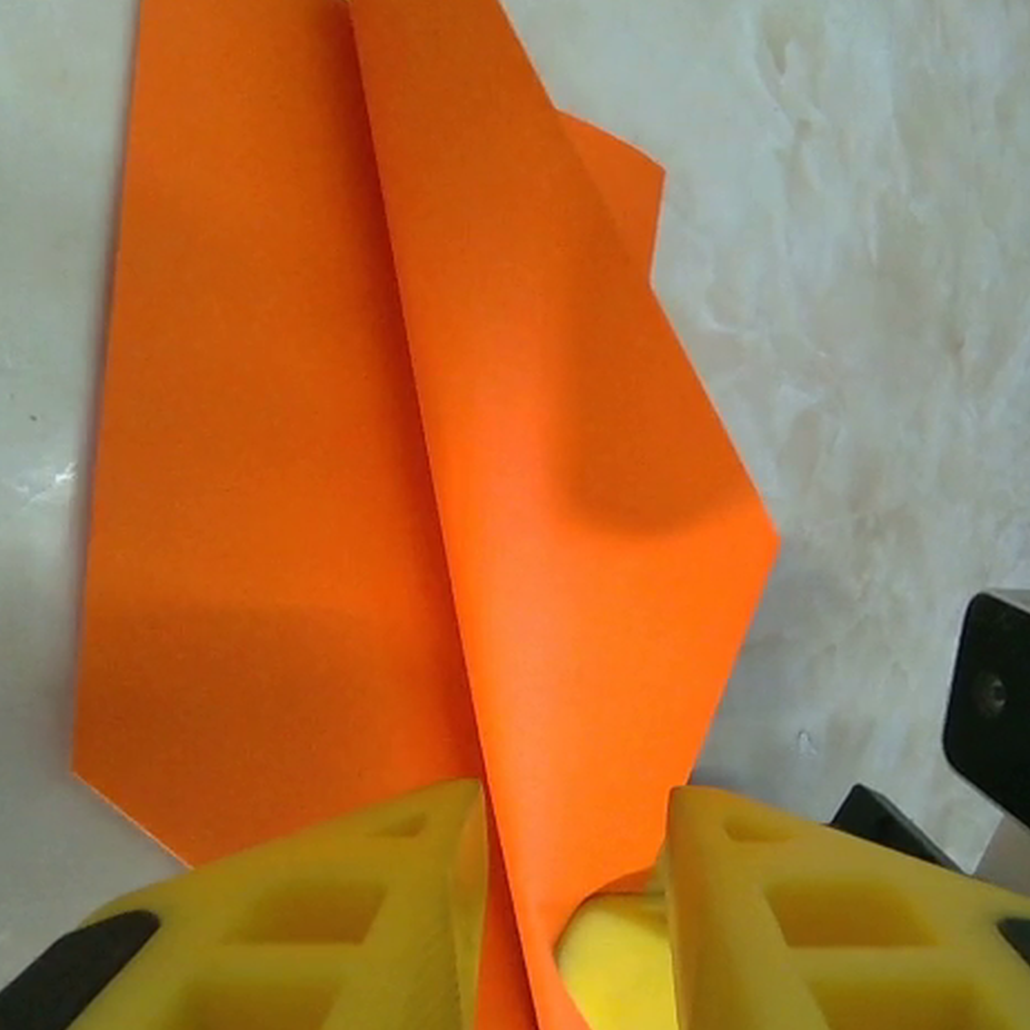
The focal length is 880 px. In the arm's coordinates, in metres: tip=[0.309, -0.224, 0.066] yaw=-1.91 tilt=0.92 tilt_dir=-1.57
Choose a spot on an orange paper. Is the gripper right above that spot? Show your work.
Orange paper: at (430, 523)
Going straight down, the gripper lands at: (313, 710)
Offset right in the picture ≈ 0.021 m
Offset up in the picture ≈ 0.024 m
Picture right, in the arm's axes = (cos(yaw), sin(yaw)) = (cos(-1.91), sin(-1.91)) = (-0.333, -0.943)
Picture up, in the arm's axes = (-sin(yaw), cos(yaw)) = (0.943, -0.333)
Move = offset right × picture right + offset up × picture up = 0.021 × (-0.333, -0.943) + 0.024 × (0.943, -0.333) = (0.016, -0.028) m
Goal = tip + move = (0.309, -0.224) + (0.016, -0.028) = (0.325, -0.252) m
Length of the move = √(0.016² + (-0.028)²) = 0.032 m
Lined up (within 0.02 m)? 0.032 ≥ 0.02, so no
